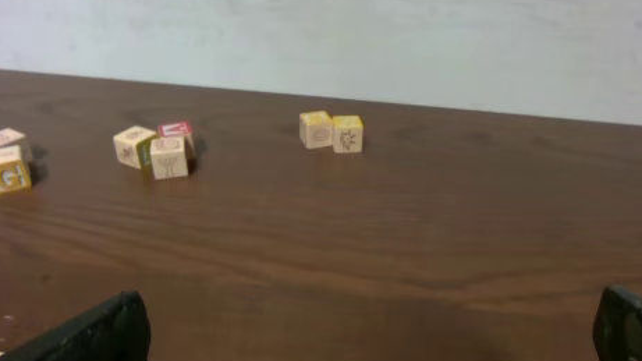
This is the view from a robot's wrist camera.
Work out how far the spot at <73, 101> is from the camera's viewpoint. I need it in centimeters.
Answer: Approx. 59.2 centimetres.
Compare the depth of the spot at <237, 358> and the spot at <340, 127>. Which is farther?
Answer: The spot at <340, 127>.
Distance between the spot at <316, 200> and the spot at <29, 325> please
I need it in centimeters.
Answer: Approx. 22.3 centimetres.
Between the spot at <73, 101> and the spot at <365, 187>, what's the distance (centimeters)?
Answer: Approx. 40.2 centimetres.
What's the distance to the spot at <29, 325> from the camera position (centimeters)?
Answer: Approx. 30.5 centimetres.
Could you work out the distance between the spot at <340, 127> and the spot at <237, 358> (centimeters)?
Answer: Approx. 26.0 centimetres.
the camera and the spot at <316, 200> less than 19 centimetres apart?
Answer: No.
